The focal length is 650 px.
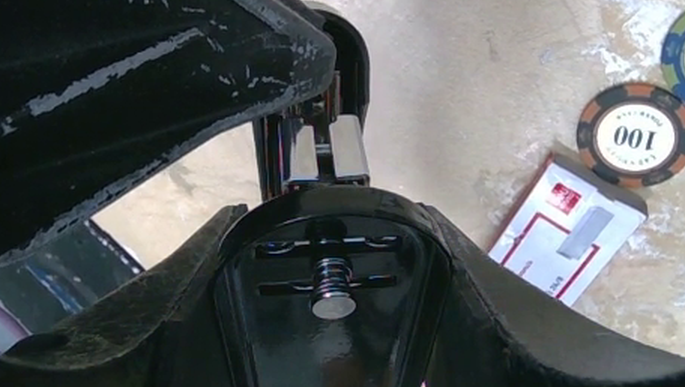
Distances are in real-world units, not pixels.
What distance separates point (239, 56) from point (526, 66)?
0.501 feet

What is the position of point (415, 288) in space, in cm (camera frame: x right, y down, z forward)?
(1.2, 1.6, 11.3)

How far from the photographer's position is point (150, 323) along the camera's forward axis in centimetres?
8.3

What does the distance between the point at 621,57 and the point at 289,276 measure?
6.70 inches

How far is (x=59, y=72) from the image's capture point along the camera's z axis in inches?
3.69

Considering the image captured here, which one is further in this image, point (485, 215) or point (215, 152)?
point (215, 152)

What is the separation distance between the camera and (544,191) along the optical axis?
0.815ft

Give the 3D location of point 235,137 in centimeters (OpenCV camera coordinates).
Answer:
(-5.0, -2.7, 30.4)

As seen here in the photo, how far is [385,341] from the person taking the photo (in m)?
0.122

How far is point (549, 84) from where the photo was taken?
0.241 meters

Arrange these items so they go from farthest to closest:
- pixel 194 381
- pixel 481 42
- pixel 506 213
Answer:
pixel 506 213 → pixel 481 42 → pixel 194 381

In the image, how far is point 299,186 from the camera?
0.369ft

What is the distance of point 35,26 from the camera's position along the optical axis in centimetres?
8.7

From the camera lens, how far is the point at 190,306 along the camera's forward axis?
8.9 centimetres

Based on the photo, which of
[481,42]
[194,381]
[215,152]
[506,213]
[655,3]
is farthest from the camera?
[215,152]

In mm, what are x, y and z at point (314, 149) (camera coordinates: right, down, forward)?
(-5, -8, 121)

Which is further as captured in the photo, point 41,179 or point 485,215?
point 485,215

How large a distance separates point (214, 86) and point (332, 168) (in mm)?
27

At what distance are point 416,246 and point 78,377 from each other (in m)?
0.067

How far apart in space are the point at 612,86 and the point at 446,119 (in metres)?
0.063

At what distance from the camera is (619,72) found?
9.04 inches

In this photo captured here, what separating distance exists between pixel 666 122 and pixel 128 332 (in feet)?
0.686

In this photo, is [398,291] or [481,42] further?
[481,42]
